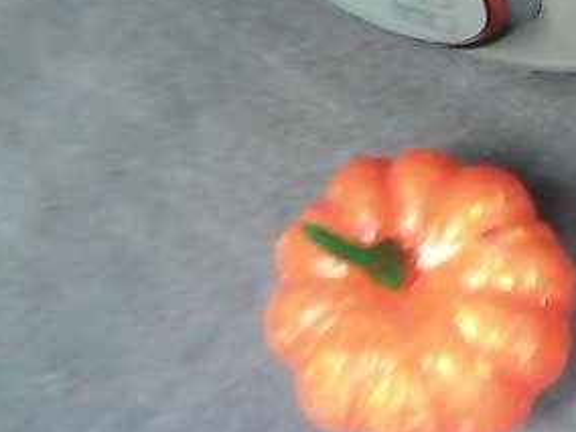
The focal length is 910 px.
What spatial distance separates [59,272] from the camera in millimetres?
319

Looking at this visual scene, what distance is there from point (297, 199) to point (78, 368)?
0.300 ft

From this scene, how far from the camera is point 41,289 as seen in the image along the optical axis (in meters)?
0.320

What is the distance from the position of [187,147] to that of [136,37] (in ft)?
0.148

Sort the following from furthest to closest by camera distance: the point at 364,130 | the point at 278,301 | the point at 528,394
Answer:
the point at 364,130 > the point at 278,301 > the point at 528,394

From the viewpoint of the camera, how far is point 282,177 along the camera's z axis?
302 mm

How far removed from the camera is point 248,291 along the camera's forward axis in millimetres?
296

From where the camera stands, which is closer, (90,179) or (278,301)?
(278,301)

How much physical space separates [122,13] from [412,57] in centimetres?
10.5

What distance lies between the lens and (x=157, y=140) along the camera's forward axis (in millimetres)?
319

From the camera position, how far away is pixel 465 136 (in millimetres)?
286

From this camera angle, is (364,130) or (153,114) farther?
(153,114)

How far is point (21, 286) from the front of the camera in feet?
1.058

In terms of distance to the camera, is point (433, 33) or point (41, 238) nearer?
point (433, 33)

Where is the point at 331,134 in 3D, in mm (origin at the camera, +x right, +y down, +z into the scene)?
(14, -26, 300)

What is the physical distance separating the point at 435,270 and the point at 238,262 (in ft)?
0.288

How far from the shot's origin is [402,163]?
0.243m

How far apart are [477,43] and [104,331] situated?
6.17 inches

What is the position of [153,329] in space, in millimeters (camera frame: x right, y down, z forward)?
(-44, 37, 304)

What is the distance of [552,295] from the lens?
0.729ft

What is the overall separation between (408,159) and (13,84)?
16.4 cm

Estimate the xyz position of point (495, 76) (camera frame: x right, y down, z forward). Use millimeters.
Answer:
(65, -44, 287)

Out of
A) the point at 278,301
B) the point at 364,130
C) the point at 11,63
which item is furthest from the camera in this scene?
the point at 11,63
